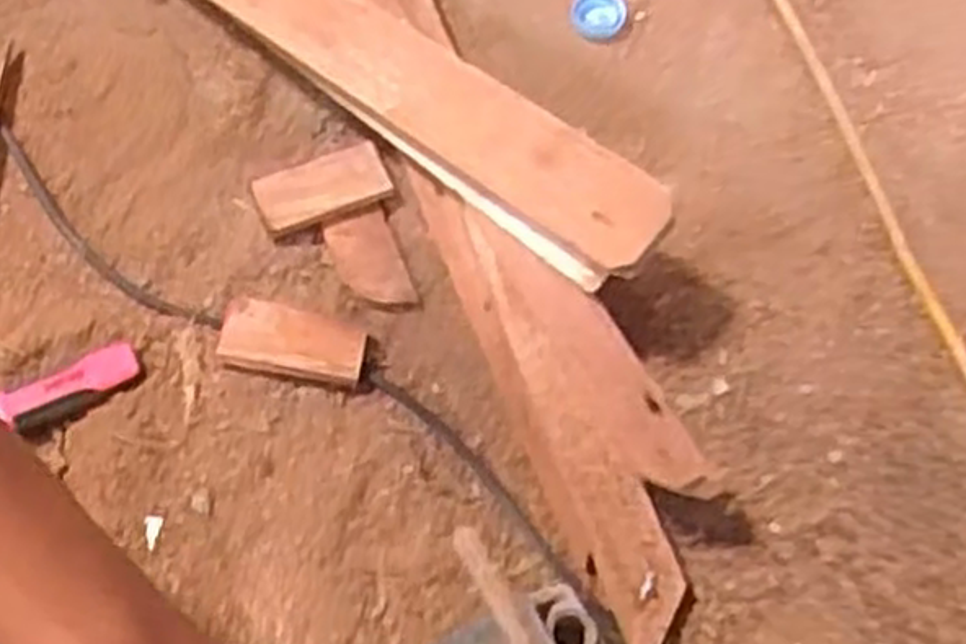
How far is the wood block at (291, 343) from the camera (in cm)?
64.2
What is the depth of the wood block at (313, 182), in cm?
69.1
